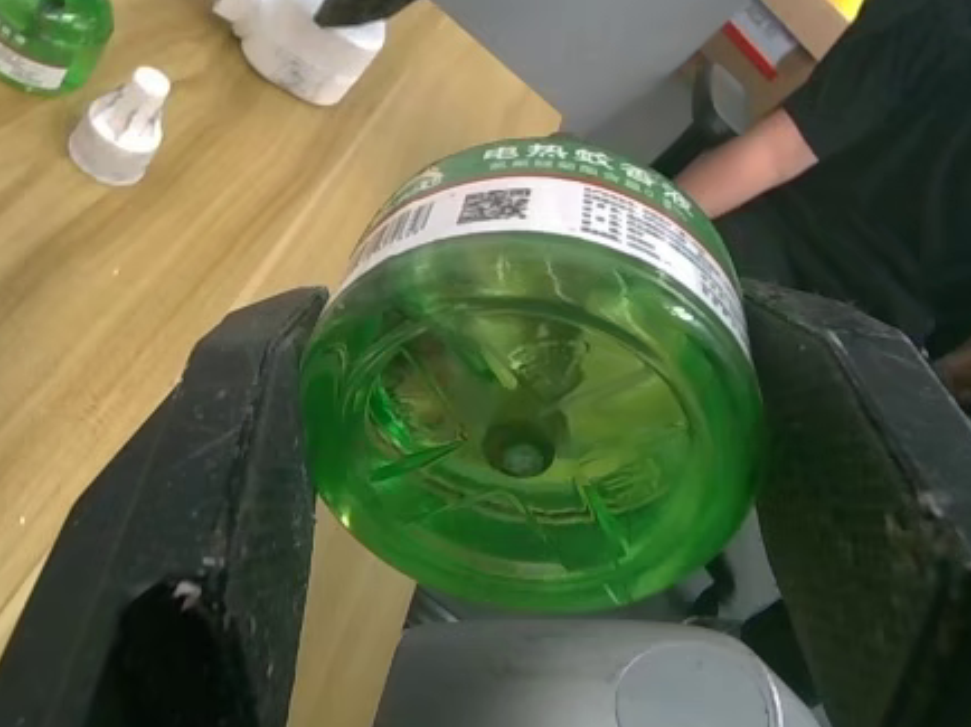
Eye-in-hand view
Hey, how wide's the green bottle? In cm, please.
4.2
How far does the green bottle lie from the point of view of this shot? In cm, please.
8.1
